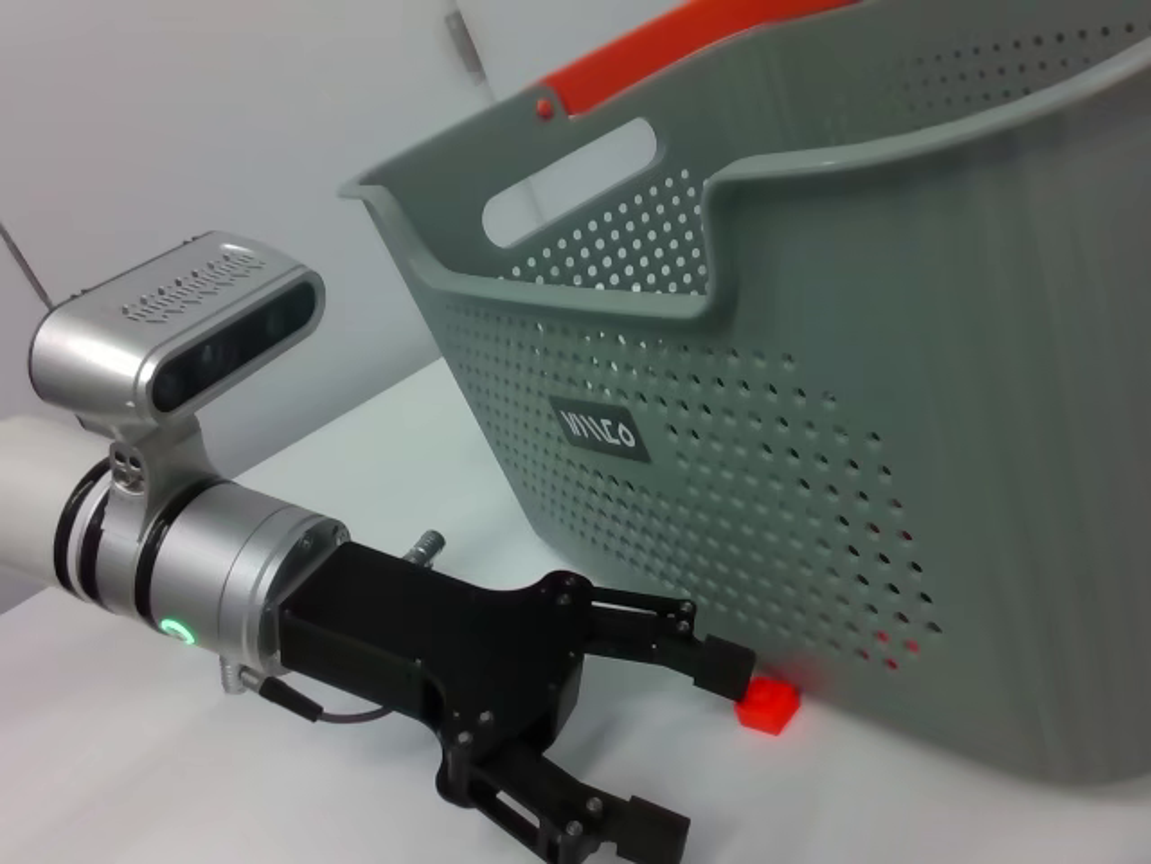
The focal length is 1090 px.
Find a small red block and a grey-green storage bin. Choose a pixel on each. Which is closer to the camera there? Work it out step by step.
Small red block: at (768, 706), depth: about 37.4 cm
Grey-green storage bin: at (882, 396), depth: about 26.0 cm
Depths: 26.0 < 37.4
Answer: grey-green storage bin
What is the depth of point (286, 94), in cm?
80.4
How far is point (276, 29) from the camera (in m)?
0.789
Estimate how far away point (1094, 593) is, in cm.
26.2
